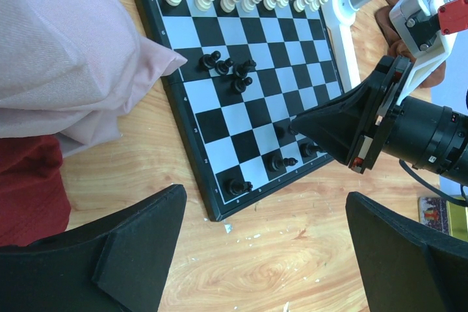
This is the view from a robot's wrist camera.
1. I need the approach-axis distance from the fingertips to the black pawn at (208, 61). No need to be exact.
~18 cm
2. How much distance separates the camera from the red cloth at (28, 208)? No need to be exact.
~18 cm
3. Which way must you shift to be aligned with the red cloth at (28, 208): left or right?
Left
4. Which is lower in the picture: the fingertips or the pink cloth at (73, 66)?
The fingertips
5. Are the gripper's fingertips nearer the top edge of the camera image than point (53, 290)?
Yes
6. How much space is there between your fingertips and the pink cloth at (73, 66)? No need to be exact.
~10 cm
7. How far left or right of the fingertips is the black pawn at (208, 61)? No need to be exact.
6 cm left
